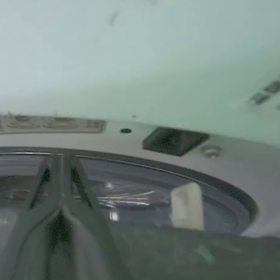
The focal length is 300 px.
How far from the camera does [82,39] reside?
6.3cm

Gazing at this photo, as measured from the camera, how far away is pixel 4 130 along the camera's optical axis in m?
0.137

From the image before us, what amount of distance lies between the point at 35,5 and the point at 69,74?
21mm

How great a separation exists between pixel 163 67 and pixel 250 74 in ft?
0.069

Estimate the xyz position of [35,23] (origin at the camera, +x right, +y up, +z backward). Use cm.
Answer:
(-2.1, 2.4, -5.8)

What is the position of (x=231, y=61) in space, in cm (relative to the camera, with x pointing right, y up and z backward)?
(2.0, 1.8, -7.6)

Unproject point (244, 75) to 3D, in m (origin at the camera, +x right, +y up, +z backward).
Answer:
(0.024, 0.015, -0.081)

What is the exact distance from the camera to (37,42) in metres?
0.063

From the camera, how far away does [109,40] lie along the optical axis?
0.064 meters

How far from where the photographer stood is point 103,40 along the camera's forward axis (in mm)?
64

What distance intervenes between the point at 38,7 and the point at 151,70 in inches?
1.20

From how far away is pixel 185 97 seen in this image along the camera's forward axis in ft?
0.281

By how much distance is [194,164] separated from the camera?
0.170m

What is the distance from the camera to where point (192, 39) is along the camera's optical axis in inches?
2.69

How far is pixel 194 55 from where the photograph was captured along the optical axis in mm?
73
